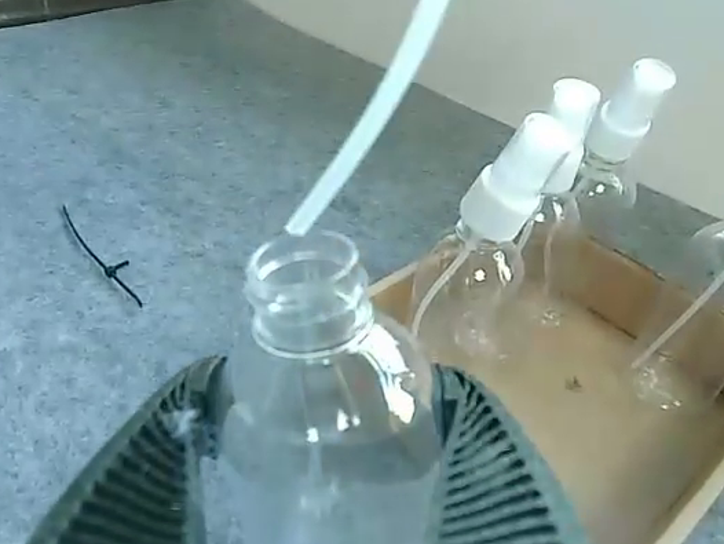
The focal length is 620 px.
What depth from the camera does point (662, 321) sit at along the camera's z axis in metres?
0.294

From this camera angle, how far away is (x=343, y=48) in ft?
2.062

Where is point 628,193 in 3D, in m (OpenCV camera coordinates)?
(0.124, -0.037, 0.291)

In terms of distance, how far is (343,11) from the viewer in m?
0.610

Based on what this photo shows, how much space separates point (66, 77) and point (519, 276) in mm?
448

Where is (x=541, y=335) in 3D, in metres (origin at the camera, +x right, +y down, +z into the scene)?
(0.096, 0.034, 0.335)

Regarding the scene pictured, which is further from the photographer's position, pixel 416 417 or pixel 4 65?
pixel 4 65

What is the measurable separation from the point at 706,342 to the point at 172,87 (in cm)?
43.9

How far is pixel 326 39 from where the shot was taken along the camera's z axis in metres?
0.640

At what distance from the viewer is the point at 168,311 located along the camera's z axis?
1.052 feet

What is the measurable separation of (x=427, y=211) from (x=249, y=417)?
325 millimetres

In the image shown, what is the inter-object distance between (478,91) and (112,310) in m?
0.368

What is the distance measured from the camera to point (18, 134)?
44.0 cm

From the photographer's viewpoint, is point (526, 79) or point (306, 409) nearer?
point (306, 409)

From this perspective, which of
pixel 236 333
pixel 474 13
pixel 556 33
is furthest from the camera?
pixel 474 13

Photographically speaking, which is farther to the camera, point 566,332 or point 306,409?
point 566,332

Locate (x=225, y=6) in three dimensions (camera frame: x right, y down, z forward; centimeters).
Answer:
(-15.3, -29.8, 68.8)

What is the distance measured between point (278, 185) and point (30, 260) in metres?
0.160

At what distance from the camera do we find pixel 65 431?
26.2cm

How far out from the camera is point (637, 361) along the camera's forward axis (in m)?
0.313

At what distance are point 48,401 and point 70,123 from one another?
26.4cm

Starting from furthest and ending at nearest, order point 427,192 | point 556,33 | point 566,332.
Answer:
point 556,33, point 427,192, point 566,332

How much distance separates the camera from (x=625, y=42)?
17.51 inches
